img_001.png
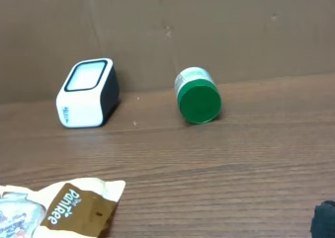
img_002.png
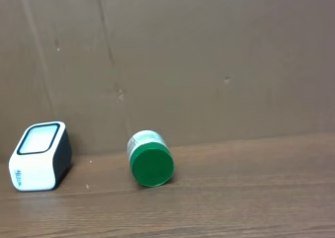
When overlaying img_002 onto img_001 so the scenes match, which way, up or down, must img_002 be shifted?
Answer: up
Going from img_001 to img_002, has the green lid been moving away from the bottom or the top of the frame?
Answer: the top
